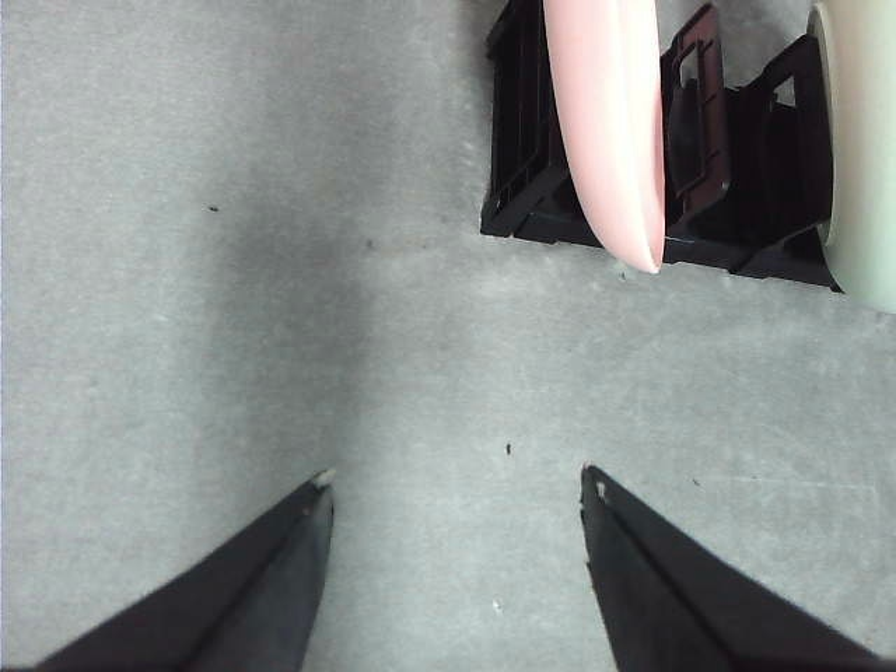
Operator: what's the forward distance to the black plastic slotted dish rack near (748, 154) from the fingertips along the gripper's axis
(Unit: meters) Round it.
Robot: About 0.29 meters along the axis.
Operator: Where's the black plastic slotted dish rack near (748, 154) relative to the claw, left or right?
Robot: The black plastic slotted dish rack near (748, 154)? right.
